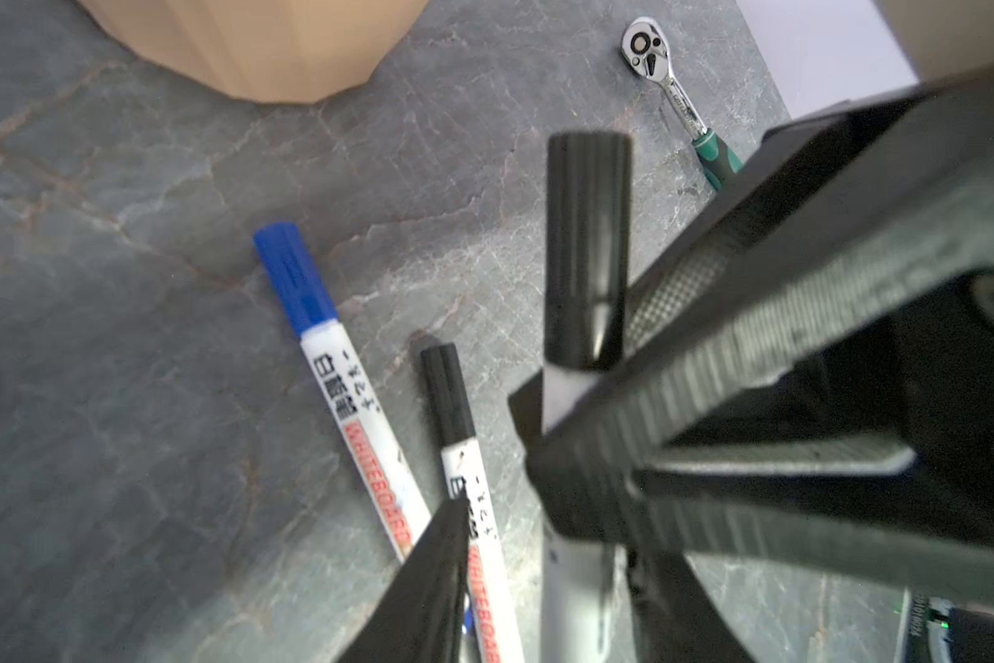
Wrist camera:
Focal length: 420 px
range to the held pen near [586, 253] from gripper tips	64 mm
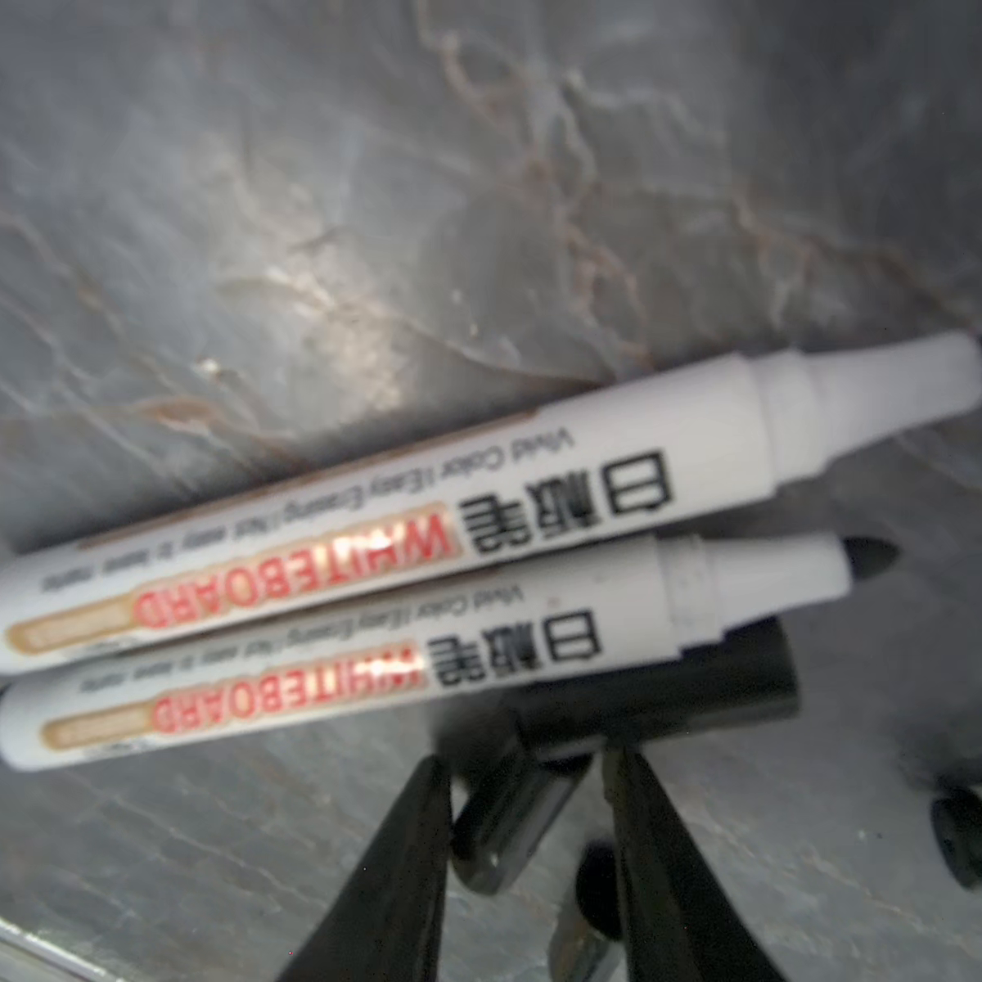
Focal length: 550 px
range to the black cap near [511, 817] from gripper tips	9 mm
